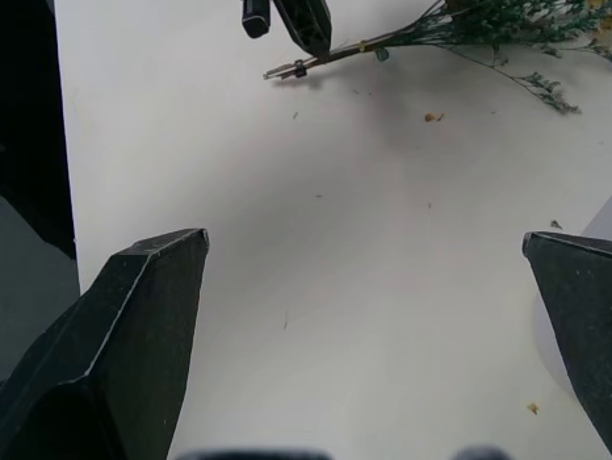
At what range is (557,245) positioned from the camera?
0.092 m

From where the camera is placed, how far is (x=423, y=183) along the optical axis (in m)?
0.327

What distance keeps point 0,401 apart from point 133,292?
0.062ft

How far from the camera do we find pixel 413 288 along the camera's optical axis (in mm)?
295

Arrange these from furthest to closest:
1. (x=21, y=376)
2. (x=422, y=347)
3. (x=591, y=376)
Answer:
1. (x=422, y=347)
2. (x=591, y=376)
3. (x=21, y=376)

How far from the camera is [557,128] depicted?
0.329 metres

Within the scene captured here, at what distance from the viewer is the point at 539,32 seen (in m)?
0.367

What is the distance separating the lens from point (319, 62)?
1.254 feet

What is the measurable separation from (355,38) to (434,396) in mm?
270

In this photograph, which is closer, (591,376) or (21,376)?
(21,376)

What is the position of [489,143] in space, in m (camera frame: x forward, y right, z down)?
(0.332, 0.120, -0.056)

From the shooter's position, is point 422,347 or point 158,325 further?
point 422,347

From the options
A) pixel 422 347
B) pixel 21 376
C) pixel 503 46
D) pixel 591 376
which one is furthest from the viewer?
pixel 503 46

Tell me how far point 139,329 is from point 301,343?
0.741 ft

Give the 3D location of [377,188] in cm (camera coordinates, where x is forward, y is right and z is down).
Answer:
(33.1, 4.6, -2.7)

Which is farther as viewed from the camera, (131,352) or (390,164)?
(390,164)

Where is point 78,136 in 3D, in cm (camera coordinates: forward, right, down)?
(40.0, -17.5, -7.3)

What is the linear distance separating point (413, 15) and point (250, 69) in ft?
0.446

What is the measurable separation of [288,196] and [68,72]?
0.243 meters

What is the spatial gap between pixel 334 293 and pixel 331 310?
10 millimetres

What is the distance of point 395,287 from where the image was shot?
0.974 feet

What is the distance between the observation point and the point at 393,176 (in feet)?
1.095

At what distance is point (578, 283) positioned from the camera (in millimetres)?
85
